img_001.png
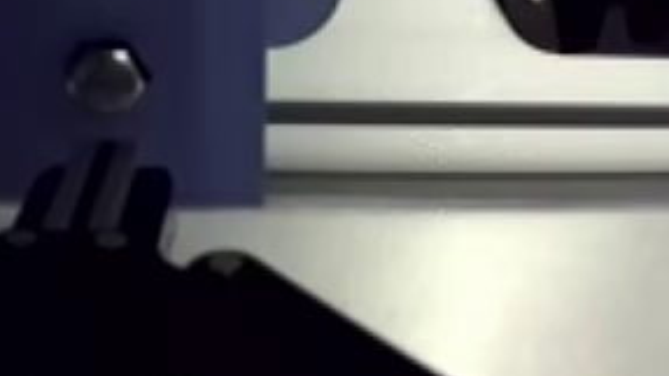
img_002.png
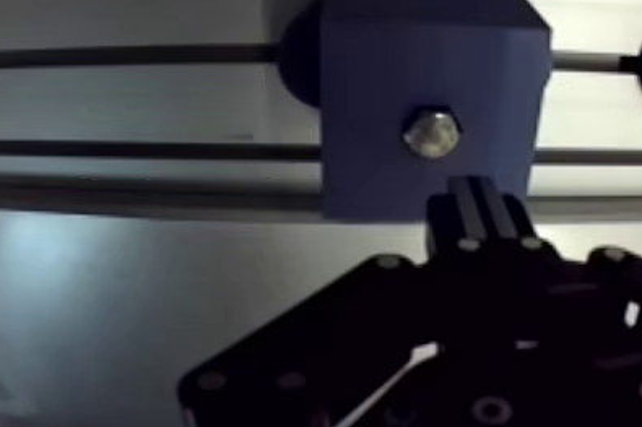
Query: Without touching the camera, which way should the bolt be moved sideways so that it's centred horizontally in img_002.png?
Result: Left.
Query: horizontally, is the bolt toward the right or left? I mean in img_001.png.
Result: Left.
